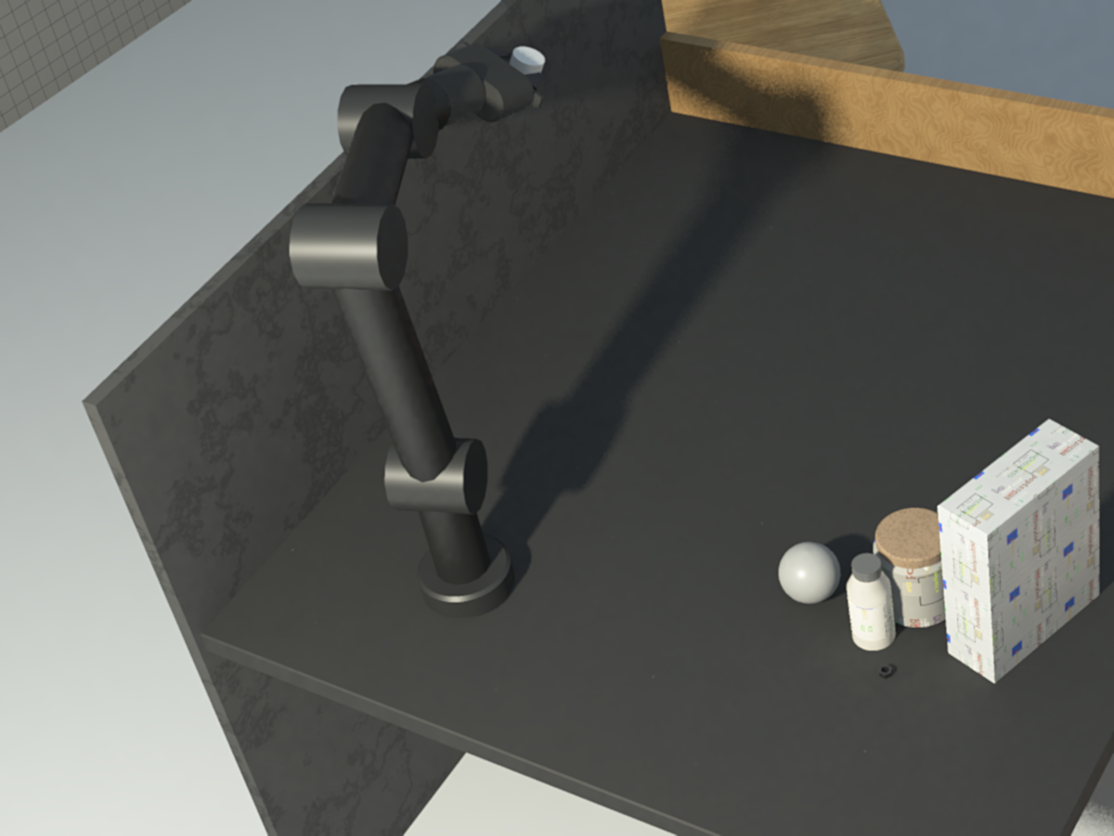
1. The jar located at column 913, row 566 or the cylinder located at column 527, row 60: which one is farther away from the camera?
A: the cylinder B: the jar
A: the cylinder
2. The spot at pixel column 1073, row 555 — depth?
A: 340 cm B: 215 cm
B: 215 cm
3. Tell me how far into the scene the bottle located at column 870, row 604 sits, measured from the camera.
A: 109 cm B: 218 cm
B: 218 cm
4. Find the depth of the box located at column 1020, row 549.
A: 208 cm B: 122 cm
A: 208 cm
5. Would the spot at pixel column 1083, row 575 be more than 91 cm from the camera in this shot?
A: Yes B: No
A: Yes
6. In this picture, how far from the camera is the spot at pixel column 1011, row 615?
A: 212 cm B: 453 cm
A: 212 cm
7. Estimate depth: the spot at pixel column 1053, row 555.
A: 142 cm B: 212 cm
B: 212 cm
